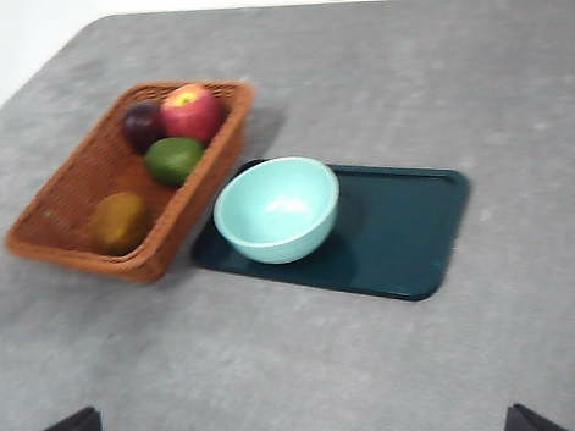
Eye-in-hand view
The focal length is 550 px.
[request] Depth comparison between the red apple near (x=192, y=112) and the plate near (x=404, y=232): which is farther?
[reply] the red apple
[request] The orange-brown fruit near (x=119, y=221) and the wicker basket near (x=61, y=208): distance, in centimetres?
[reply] approx. 11.3 centimetres
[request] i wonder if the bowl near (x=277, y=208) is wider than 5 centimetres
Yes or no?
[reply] yes
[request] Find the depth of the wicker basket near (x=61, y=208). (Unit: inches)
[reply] approx. 25.2 inches
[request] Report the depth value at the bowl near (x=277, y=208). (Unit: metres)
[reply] approx. 0.582 metres
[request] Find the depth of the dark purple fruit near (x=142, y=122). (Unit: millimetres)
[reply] approx. 660 millimetres
